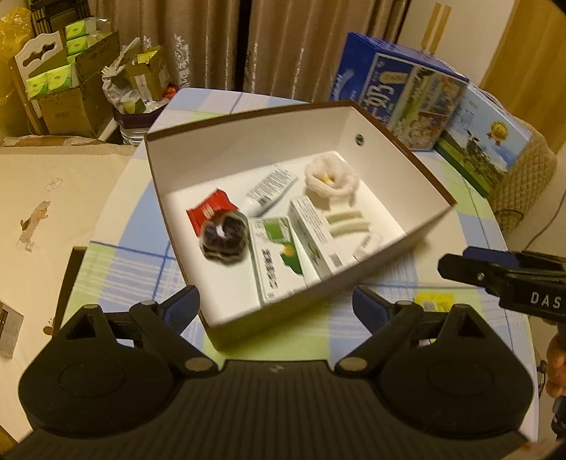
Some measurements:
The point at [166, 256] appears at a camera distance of 323 mm.
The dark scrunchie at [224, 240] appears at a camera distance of 309 mm.
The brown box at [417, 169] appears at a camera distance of 341 mm.
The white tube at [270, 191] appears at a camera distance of 395 mm.
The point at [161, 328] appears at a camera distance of 76 mm.
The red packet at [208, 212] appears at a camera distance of 337 mm.
